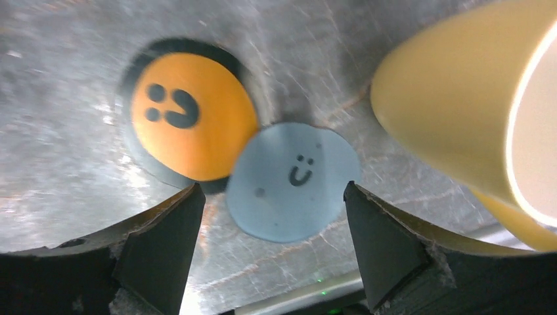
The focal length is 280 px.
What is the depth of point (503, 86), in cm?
8.0
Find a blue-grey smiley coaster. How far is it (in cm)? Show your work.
Pixel: (296, 167)
Edges: (258, 238), (322, 128)
Apparent span = √((322 − 258)² + (238 − 128)²) = 127 px
Actual span ≈ 8.5 cm
Depth = focal length × actual span / apparent span = 280 × 8.5 / 127 = 18.7 cm
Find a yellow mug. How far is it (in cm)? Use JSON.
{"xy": [465, 83], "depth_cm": 9.3}
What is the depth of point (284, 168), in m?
0.18
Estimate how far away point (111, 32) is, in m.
0.14
